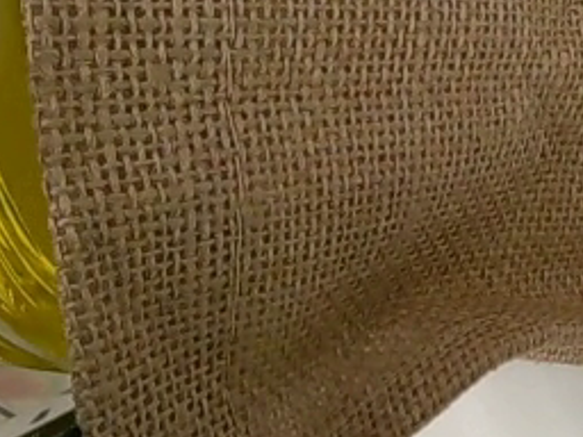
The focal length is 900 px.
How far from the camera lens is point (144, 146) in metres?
0.113

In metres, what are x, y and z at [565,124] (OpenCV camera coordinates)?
(0.050, -0.018, 0.161)

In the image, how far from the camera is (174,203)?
0.114 metres

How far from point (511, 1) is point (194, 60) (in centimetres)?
6.1

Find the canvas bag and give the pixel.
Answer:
[381,62]

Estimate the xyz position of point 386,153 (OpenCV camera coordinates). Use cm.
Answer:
(1.4, -1.0, 13.3)

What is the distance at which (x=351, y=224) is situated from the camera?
0.427 ft

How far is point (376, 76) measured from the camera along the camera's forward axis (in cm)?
13.2

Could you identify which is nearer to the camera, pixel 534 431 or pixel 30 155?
pixel 30 155

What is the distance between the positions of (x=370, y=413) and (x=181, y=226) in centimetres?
4.0

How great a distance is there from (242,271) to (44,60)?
0.035m

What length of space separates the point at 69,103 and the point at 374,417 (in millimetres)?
60

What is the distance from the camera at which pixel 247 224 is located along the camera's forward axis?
12.0 cm

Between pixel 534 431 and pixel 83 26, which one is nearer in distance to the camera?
pixel 83 26

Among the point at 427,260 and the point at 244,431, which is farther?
the point at 427,260

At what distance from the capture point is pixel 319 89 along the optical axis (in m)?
0.127

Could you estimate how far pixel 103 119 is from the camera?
0.364 ft

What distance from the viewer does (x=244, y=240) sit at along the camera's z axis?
0.120 m
